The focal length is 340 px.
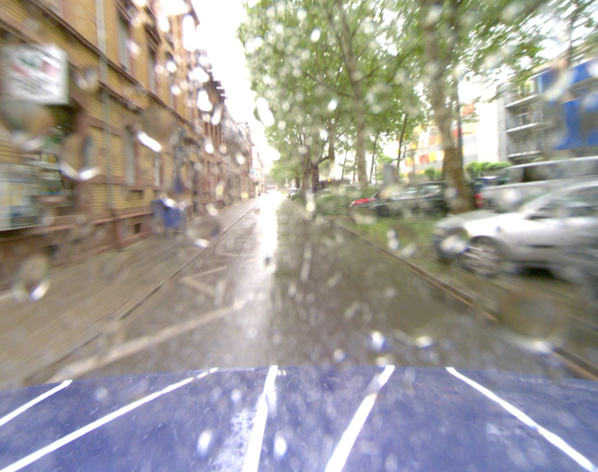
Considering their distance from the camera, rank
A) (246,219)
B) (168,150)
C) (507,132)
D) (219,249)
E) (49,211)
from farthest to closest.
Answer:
1. (507,132)
2. (246,219)
3. (168,150)
4. (219,249)
5. (49,211)

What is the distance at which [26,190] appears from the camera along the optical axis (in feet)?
17.1

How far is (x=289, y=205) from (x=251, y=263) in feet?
34.5

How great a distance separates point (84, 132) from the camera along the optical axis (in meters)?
7.33

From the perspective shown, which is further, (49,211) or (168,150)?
(168,150)

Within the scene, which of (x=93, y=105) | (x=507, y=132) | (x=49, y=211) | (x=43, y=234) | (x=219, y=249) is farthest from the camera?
(x=507, y=132)

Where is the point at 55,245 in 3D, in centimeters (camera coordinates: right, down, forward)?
(-473, 18, 638)

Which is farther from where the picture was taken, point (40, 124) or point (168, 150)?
point (168, 150)

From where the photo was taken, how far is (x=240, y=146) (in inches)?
1773

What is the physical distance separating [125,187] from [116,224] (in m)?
1.62

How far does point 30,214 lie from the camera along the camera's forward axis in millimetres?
5274

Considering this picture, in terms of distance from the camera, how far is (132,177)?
34.9 ft

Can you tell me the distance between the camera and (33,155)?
6100 mm

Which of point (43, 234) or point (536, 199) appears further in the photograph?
point (43, 234)

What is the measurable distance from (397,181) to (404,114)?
30541 mm

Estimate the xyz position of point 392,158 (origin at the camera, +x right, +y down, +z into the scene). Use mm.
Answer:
(20600, -17693, 77804)

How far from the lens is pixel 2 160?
507 cm

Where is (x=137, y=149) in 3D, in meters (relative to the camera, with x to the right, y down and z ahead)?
(-5.29, -2.80, 10.59)

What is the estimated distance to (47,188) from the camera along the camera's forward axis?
22.2ft

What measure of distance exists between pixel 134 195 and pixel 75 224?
3.47 metres

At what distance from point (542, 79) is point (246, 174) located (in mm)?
37172

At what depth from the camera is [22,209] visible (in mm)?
5144

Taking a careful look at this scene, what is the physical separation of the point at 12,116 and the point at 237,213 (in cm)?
1762
